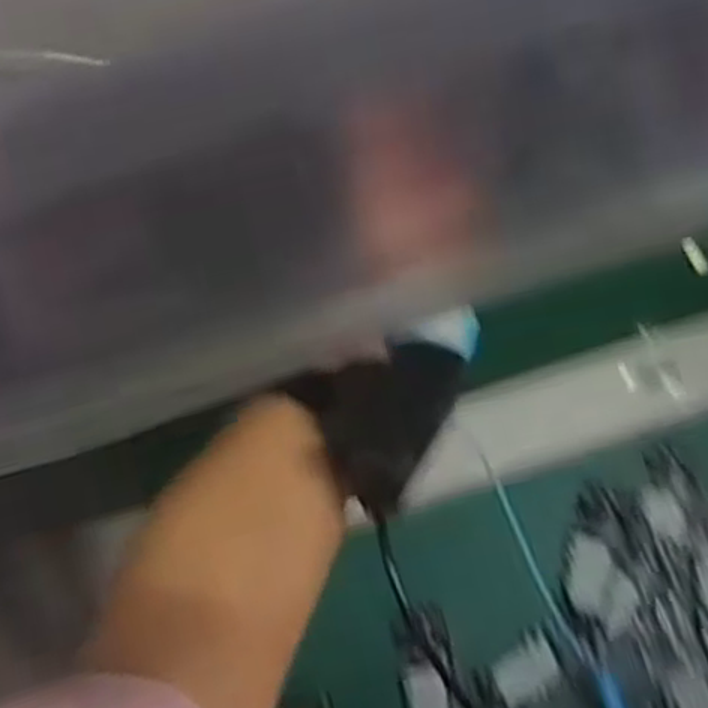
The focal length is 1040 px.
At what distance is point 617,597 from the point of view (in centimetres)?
53.3

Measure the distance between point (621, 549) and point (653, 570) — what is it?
18 mm

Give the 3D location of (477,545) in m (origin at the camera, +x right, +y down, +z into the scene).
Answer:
(0.063, 0.096, 0.541)

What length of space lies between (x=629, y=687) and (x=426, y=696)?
0.324 feet

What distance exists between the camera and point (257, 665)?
1.183 ft

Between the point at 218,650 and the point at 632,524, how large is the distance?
0.876ft

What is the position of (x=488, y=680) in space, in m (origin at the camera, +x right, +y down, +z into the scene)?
(0.066, 0.160, 0.530)

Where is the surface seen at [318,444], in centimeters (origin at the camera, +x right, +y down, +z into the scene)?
(-1.4, 3.5, 40.9)

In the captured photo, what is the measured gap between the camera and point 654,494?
0.55m

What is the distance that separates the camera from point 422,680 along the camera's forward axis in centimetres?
53.0

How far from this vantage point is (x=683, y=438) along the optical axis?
554 mm

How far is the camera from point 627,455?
550mm

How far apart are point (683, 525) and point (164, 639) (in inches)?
11.74

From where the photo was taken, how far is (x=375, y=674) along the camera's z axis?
1.696 ft

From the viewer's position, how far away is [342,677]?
1.647 ft

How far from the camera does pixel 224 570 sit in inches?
14.28
